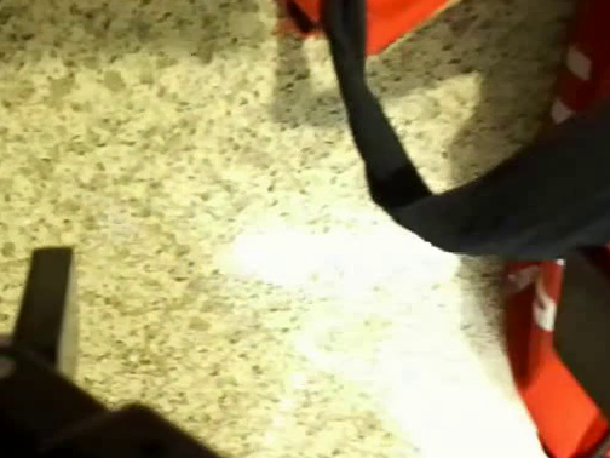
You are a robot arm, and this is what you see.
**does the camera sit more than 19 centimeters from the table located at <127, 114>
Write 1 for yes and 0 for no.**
1

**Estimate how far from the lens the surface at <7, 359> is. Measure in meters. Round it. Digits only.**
0.11

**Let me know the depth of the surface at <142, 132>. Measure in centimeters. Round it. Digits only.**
32

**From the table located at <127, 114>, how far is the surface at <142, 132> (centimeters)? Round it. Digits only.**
1

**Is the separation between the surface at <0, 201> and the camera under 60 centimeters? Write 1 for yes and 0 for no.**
1

